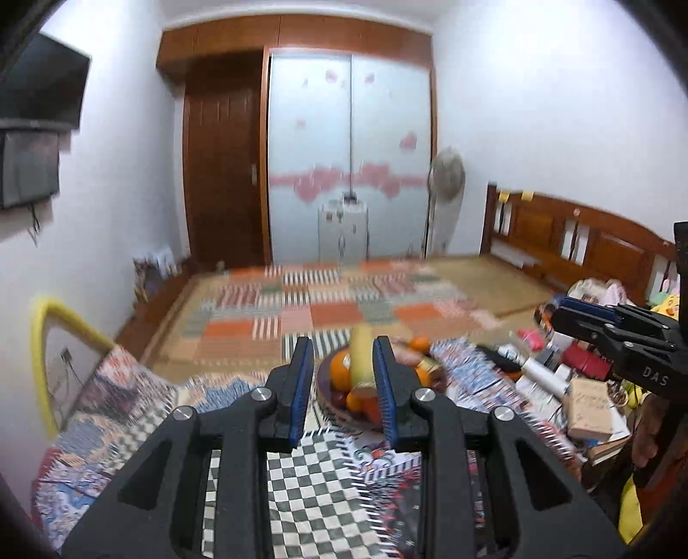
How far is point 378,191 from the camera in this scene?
219.8 cm

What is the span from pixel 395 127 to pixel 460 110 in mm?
594

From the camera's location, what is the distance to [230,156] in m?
2.307

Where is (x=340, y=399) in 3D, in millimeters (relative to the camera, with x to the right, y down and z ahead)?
(-5, 161, 330)

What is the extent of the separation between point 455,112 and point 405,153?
1.979ft

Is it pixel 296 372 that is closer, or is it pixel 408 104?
pixel 296 372

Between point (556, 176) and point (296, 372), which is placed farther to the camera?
point (556, 176)

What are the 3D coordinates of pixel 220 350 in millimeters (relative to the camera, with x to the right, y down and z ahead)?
(-382, 220, 738)

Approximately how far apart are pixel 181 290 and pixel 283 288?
1.672ft

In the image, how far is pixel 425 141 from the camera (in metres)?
2.105

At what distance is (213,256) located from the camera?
2635mm

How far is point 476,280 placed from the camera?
4.205ft

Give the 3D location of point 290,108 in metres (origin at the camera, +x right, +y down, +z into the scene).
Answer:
(-0.438, -1.393, 1.802)

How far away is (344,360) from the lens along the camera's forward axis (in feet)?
1.126

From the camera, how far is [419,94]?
6.311 ft

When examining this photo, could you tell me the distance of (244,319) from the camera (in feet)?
3.012

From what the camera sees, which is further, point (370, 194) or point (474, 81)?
point (370, 194)

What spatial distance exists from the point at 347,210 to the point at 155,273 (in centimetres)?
146.4

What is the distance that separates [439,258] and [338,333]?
41.01 inches

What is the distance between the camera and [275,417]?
71mm

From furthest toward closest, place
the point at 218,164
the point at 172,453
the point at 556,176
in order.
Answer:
the point at 218,164 → the point at 556,176 → the point at 172,453

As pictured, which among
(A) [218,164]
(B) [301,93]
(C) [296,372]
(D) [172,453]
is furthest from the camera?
(A) [218,164]

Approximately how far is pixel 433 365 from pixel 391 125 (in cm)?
221.9
